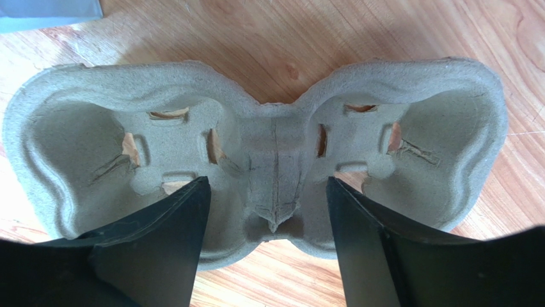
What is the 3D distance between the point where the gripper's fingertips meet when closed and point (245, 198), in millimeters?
22

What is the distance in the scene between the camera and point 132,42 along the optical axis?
0.434 feet

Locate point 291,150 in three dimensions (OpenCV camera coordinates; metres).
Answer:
(0.009, 0.000, 0.111)

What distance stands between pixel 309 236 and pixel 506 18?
154mm

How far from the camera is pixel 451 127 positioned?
13.5 cm

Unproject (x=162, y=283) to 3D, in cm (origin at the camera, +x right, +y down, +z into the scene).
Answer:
(-3.3, 4.1, 8.6)

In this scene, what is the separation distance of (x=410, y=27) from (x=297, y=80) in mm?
63

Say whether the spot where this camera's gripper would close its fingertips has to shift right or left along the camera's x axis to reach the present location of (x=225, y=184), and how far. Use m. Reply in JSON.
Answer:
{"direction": "left", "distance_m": 0.026}

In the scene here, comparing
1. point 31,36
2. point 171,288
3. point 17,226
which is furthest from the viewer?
point 17,226

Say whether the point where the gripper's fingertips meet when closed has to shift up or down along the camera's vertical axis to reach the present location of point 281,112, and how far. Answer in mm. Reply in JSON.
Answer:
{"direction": "up", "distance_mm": 33}

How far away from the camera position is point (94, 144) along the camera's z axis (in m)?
0.132

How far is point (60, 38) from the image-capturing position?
129 mm

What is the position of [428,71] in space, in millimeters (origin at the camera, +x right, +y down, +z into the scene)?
(61, -31, 105)

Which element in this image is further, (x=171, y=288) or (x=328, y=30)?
(x=328, y=30)

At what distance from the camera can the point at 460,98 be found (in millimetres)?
125

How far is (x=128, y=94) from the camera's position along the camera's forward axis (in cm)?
10.0

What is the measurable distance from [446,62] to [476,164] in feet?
0.181

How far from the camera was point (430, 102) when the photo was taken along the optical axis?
0.468 ft

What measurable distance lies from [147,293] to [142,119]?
9.9cm

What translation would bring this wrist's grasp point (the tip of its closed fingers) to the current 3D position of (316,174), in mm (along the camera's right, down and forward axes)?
(31, -3, 26)

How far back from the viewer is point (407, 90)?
11.0cm

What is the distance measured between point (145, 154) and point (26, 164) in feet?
0.185

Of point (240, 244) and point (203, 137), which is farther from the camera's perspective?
point (203, 137)

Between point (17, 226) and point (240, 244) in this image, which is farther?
point (17, 226)

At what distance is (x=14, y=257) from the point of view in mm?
40

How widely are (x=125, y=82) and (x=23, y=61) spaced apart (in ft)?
0.255

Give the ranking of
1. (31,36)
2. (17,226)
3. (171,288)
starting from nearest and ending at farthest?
(171,288) < (31,36) < (17,226)
